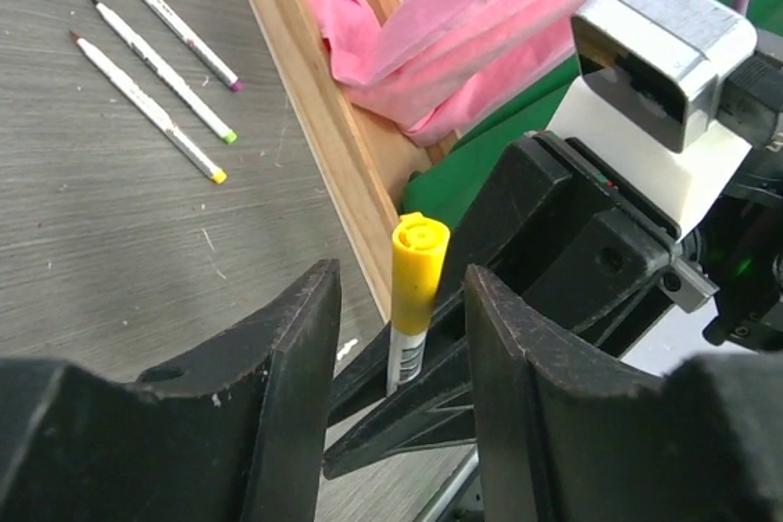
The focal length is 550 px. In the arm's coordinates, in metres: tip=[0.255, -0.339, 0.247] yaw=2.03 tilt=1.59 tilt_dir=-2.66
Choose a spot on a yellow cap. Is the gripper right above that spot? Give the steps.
Yellow cap: at (418, 236)
Where the gripper would land: (19, 437)
Gap right in the picture ≈ -0.022 m, ignoring height (the point only appears right of the landing spot because of the viewpoint)
Gap up in the picture ≈ -0.010 m, ignoring height (the point only appears above the landing spot because of the viewpoint)
Picture right, in the arm's axes = (cos(yaw), sin(yaw)) = (cos(2.03), sin(2.03)) = (-0.443, 0.896)
Picture up, in the arm's axes = (-sin(yaw), cos(yaw)) = (-0.896, -0.443)
Move = gap right * picture right + gap up * picture up = -0.022 * (-0.443, 0.896) + (-0.010) * (-0.896, -0.443) = (0.019, -0.015) m
Goal = tip + move = (0.255, -0.339) + (0.019, -0.015) = (0.274, -0.354) m
Distance to move = sqrt(0.019^2 + (-0.015)^2) = 0.024 m
Lined up (within 0.02 m)? 0.024 >= 0.02, so no
